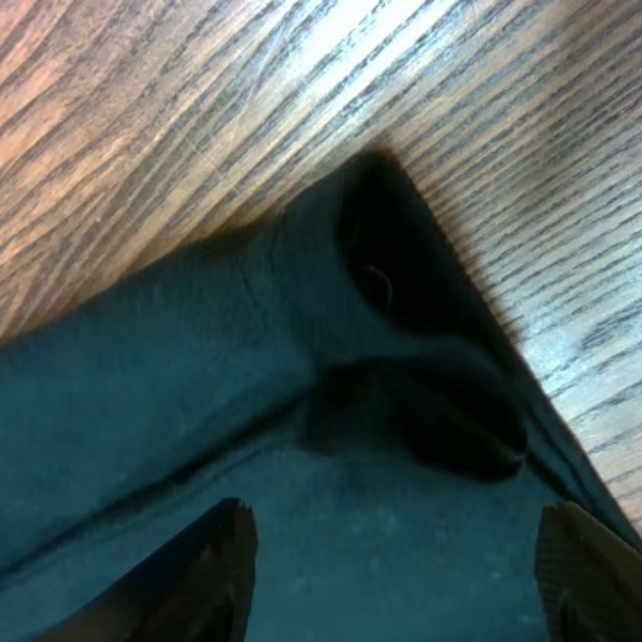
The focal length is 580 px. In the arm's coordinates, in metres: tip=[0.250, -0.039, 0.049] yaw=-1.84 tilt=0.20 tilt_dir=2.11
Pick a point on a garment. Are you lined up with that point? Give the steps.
Garment: pixel (289, 375)
Spot straight below the gripper: (427, 339)
Offset right in the image ≈ -0.036 m
Offset up in the image ≈ -0.015 m
Image right, in the arm's axes = (cos(yaw), sin(yaw)) = (cos(-1.84), sin(-1.84)) = (-0.266, -0.964)
Image up, in the arm's axes = (-sin(yaw), cos(yaw)) = (0.964, -0.266)
Move = offset right × image right + offset up × image up = -0.036 × (-0.266, -0.964) + (-0.015) × (0.964, -0.266) = (-0.005, 0.039) m
Target = tip + move = (0.250, -0.039) + (-0.005, 0.039) = (0.245, 0.000) m
Distance to move = √((-0.005)² + 0.039²) = 0.039 m
Lined up (within 0.02 m)? 0.039 ≥ 0.02, so no
